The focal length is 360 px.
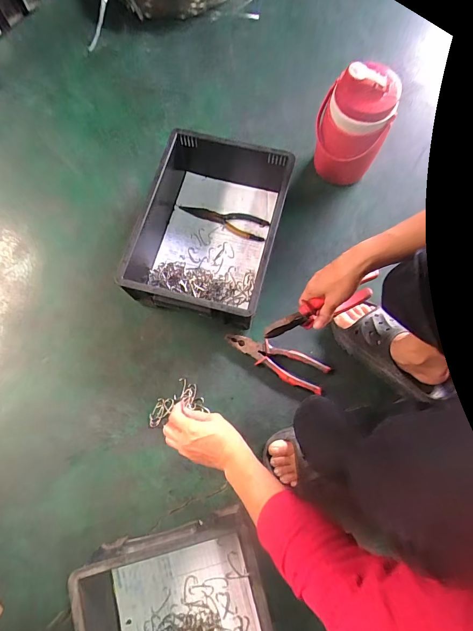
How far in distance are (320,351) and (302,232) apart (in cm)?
26.2

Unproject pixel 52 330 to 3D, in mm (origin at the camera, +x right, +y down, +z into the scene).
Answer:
(-359, 30, 699)

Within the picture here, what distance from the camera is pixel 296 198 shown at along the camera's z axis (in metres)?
0.789

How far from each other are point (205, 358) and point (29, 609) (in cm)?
48.8

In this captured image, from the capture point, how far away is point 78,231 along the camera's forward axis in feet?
2.495

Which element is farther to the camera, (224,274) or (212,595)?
(224,274)

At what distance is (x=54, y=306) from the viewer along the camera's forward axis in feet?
2.348

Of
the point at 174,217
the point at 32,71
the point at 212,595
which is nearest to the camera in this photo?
the point at 212,595

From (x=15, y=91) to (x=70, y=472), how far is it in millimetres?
868

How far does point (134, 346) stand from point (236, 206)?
362 millimetres

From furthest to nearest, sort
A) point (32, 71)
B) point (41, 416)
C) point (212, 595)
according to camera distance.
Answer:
point (32, 71), point (41, 416), point (212, 595)

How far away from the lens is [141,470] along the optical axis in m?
0.621

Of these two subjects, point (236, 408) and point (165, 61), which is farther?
point (165, 61)

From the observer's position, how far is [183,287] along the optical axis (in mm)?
700

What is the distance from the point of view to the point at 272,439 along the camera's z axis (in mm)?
630

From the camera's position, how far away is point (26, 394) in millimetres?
664

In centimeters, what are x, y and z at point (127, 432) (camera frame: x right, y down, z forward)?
(-19.6, 21.0, 64.3)

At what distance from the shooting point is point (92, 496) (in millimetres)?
607

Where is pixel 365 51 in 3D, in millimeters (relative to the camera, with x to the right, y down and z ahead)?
(339, -696, 942)

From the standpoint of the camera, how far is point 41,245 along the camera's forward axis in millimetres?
746

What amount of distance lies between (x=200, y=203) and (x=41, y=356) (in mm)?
446

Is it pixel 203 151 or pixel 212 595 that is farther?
pixel 203 151

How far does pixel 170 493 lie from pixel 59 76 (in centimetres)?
98.5
